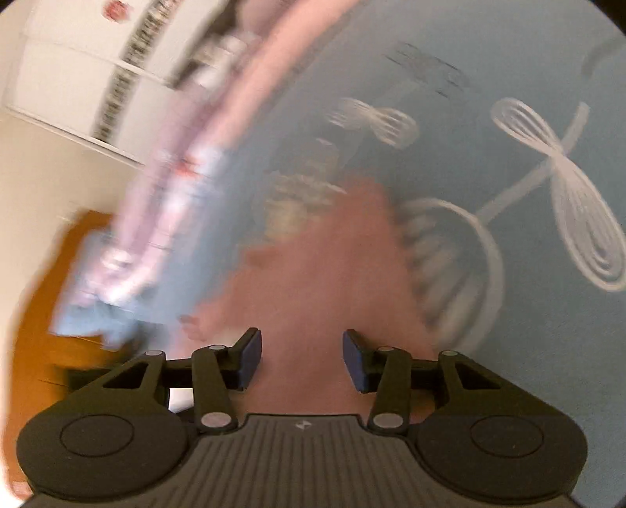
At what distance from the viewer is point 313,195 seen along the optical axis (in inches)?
12.00

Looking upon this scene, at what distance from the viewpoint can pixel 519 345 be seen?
0.348ft

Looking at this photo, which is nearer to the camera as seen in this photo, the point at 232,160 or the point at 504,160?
the point at 504,160

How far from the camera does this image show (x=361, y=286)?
18.4cm

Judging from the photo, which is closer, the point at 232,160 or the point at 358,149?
the point at 358,149

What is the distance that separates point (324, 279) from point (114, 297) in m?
1.173

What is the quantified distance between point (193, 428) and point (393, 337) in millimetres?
121

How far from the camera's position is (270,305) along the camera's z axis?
26.9 cm

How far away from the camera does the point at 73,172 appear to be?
1.706m

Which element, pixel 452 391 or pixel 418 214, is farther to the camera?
pixel 418 214

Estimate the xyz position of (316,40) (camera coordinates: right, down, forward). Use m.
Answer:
(0.023, -0.459, 0.450)

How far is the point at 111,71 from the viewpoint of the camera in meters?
1.472

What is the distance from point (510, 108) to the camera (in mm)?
135

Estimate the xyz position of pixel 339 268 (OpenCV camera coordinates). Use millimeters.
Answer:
(24, -1, 207)

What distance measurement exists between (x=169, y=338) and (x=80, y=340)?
0.908 metres

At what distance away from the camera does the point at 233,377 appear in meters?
0.095

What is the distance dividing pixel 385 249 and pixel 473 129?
0.106m

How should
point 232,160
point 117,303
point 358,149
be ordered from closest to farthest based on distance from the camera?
point 358,149, point 232,160, point 117,303

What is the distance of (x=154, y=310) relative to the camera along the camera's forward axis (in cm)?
96.8

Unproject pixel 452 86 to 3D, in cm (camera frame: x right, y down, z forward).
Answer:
(12.0, -14.9, 18.0)

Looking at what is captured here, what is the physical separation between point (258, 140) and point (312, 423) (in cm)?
60.0

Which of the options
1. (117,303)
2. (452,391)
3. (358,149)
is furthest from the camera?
(117,303)

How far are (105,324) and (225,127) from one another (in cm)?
100.6
